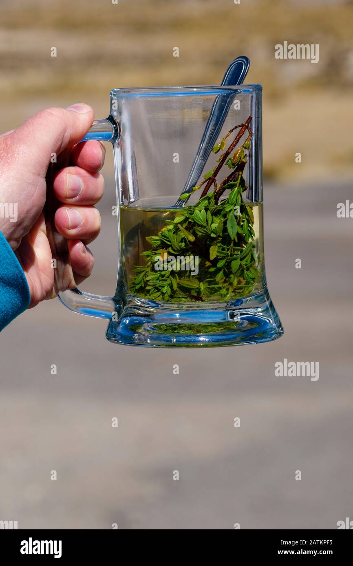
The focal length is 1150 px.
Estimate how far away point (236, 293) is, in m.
0.59
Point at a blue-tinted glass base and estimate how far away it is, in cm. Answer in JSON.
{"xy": [197, 324], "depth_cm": 59.0}
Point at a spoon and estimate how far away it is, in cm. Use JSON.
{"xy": [215, 121], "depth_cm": 57.0}
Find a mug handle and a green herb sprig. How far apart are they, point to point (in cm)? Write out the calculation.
Mug handle: at (62, 247), depth ~ 66.1 cm
Green herb sprig: at (207, 238), depth ~ 57.5 cm
Offset in the image plane ~ 8.1 cm
Depth offset = 66.1 - 57.5 = 8.6 cm
Straight-line distance = sqrt(offset in the image plane**2 + depth offset**2) = sqrt(8.1**2 + 8.6**2) = 11.8 cm
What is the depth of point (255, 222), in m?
0.59
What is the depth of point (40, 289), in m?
0.73
